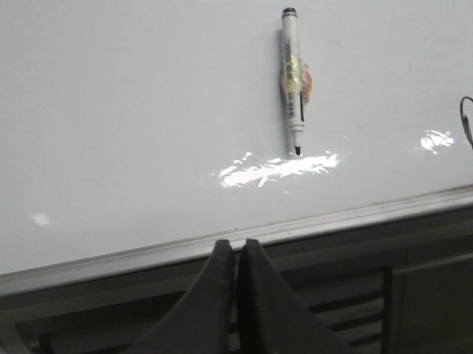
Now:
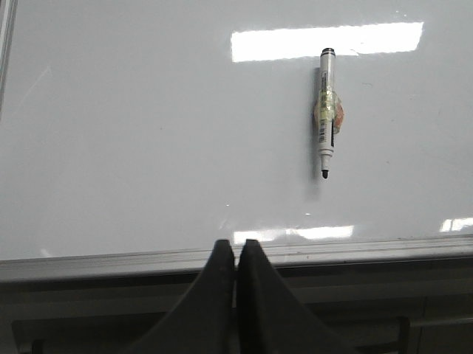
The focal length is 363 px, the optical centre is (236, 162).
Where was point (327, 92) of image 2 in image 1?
[291, 61]
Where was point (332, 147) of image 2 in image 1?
[302, 121]
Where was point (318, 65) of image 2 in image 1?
[281, 27]
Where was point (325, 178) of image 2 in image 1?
[298, 154]
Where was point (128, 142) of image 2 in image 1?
[91, 141]
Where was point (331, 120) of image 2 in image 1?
[299, 93]
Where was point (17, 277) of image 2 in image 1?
[6, 293]
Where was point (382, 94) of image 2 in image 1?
[352, 53]
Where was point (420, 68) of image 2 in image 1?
[391, 18]
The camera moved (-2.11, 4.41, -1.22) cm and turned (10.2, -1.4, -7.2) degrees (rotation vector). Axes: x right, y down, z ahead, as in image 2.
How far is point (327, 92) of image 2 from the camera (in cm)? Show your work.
Same point in image 1: (291, 61)
Lens distortion: small
With the camera's turn undone = (291, 61) rotated by (-10.2, 1.4, 7.2) degrees = (306, 136)
Disparity in y = 136 − 92 = 44 px
Pixels from centre = 136 − 162 = -26 px
Depth = (focal length × move down − pixels from centre × move ahead) ÷ disparity = (363 × 4.41 − (-26) × (-1.22)) ÷ 44 = (1600.83 − 31.72) ÷ 44 = 1569.11 ÷ 44 = 35.7 cm
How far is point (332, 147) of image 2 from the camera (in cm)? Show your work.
Same point in image 1: (302, 121)
Lens distortion: small
With the camera's turn undone = (302, 121) rotated by (-10.2, 1.4, 7.2) degrees = (312, 195)
Disparity in y = 195 − 147 = 48 px
Pixels from centre = 195 − 162 = 33 px
Depth = (focal length × move down − pixels from centre × move ahead) ÷ disparity = (363 × 4.41 − 33 × (-1.22)) ÷ 48 = (1600.83 − (-40.26)) ÷ 48 = 1641.09 ÷ 48 = 34.2 cm
